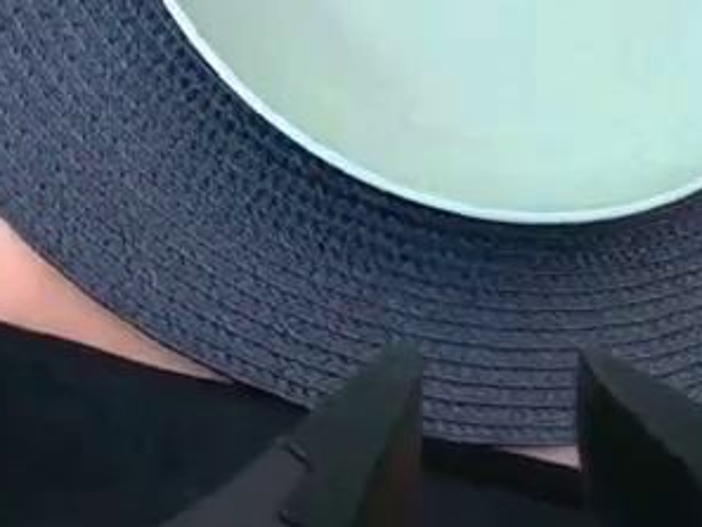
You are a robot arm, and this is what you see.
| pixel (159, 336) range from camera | 19.1 centimetres |
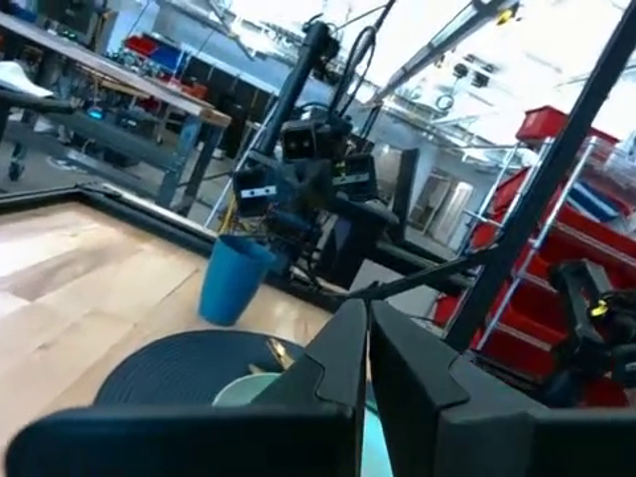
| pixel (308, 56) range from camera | 132.4 centimetres |
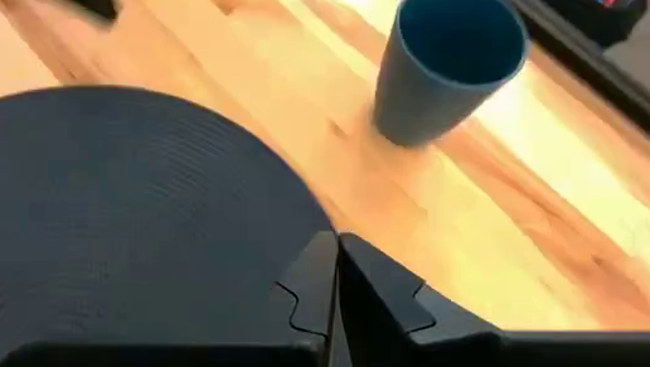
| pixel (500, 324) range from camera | 28.6 centimetres |
